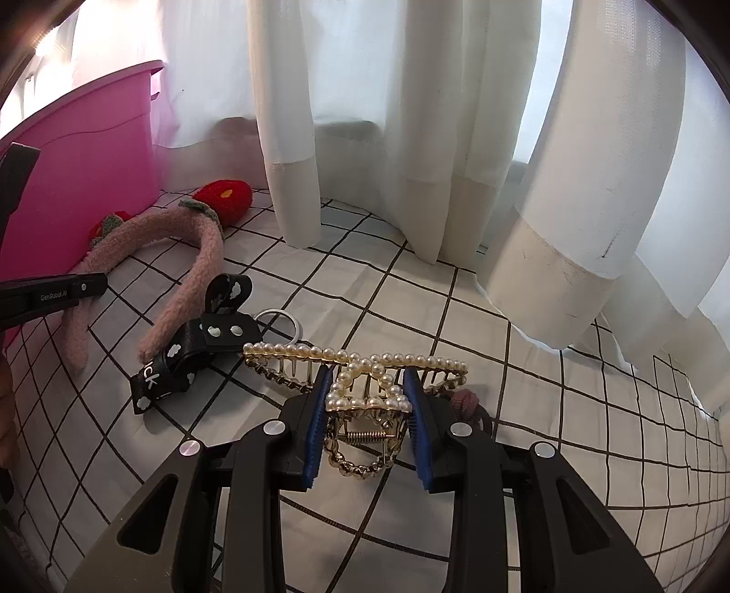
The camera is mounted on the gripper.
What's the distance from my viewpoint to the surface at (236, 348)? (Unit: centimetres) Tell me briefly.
About 13.3 cm from the camera.
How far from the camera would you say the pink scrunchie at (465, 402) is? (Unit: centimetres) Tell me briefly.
Maybe 12.5 cm.
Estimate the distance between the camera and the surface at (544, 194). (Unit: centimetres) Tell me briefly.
12.3 cm or so.
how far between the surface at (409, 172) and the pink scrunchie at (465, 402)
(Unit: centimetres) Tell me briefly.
Close to 15.1 cm.
